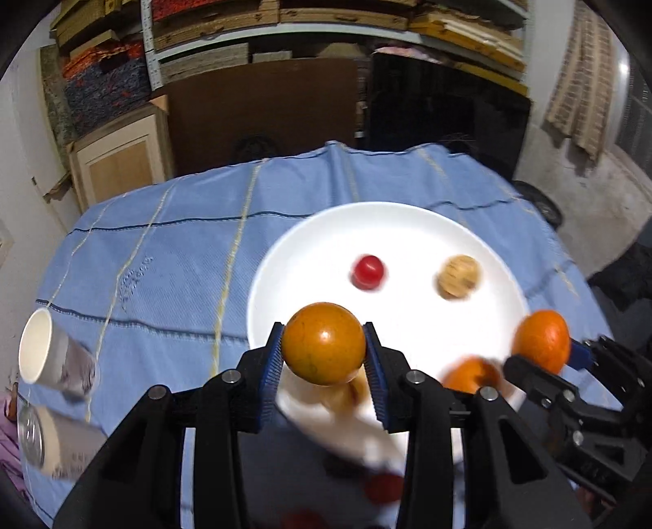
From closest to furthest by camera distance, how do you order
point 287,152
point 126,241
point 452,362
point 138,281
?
point 452,362 → point 138,281 → point 126,241 → point 287,152

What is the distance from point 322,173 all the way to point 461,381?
33.5 centimetres

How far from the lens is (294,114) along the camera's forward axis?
3.024 ft

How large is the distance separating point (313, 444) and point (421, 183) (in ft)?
1.209

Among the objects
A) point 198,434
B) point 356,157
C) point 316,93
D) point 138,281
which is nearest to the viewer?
point 198,434

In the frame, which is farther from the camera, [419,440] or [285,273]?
[285,273]

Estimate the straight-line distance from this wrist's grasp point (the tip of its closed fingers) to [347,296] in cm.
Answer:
10.2

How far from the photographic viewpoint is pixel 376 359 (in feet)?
0.309

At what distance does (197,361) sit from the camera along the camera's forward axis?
0.190 meters

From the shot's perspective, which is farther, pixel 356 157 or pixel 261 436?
pixel 356 157

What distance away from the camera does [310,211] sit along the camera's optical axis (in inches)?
12.37

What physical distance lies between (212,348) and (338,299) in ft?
0.403

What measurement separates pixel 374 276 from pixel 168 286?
218 mm

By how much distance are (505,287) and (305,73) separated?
103.7cm

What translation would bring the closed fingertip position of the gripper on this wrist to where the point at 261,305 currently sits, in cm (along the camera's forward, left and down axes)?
(6.4, 4.8, -0.5)

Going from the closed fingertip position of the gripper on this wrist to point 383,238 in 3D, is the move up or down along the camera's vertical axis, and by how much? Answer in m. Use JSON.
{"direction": "up", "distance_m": 0.068}

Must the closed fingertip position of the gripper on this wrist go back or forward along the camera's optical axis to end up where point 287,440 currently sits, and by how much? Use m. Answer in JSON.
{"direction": "forward", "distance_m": 0.023}

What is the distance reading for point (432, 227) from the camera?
0.264m

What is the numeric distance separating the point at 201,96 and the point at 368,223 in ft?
3.294

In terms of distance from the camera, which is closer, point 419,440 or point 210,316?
point 419,440

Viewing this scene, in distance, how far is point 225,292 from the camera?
237 millimetres

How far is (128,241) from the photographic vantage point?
286 millimetres

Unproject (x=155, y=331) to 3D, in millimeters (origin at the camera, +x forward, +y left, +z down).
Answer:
(204, 166, 63)

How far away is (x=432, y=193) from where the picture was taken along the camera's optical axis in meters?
0.334

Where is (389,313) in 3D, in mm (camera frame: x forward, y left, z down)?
(218, -61, 41)

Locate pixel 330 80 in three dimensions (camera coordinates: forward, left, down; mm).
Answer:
(829, -34, -783)

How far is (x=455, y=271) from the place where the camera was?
20.6cm
